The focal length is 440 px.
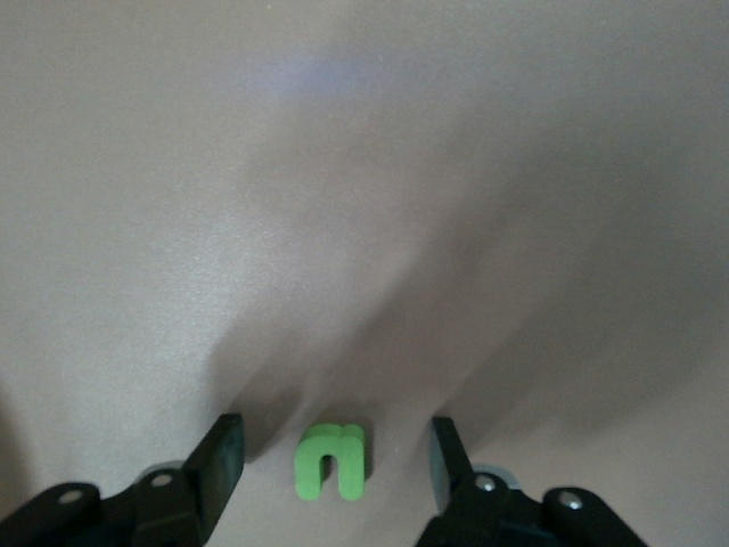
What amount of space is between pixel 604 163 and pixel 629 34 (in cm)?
3.8

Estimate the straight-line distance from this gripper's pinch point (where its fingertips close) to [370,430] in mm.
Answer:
17

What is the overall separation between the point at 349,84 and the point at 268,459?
13.0 centimetres

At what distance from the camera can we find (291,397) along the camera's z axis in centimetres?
15.3

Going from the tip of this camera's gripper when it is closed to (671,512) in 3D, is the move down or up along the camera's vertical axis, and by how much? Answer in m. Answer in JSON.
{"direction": "down", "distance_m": 0.024}

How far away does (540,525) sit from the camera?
0.10m

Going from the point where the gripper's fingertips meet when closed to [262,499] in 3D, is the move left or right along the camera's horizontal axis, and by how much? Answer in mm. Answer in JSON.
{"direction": "left", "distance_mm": 27}

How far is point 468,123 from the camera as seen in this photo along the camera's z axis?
5.35 inches

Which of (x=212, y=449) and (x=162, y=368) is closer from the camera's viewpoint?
(x=212, y=449)

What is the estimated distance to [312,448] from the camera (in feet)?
0.47

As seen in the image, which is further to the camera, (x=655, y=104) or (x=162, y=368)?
(x=162, y=368)

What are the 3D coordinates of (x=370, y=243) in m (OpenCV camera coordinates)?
(0.001, -0.010, 0.143)

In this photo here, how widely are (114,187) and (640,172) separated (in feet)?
0.55

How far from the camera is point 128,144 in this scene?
0.462 feet

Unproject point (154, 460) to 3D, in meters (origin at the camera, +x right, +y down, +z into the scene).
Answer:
(-0.077, 0.067, 0.159)

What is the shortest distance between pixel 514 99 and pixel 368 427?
0.385 feet

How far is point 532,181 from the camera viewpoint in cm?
13.8

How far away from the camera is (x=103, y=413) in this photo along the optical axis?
157 millimetres

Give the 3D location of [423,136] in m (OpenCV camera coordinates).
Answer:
(0.017, -0.043, 0.137)

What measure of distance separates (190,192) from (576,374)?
0.464 ft

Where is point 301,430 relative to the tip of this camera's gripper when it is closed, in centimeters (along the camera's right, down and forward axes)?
(-1.2, -0.5, -0.9)

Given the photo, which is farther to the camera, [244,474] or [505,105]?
[244,474]

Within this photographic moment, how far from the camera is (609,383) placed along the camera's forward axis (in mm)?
148

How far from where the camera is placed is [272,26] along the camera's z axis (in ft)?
0.44

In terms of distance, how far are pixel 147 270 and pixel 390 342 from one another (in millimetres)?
85
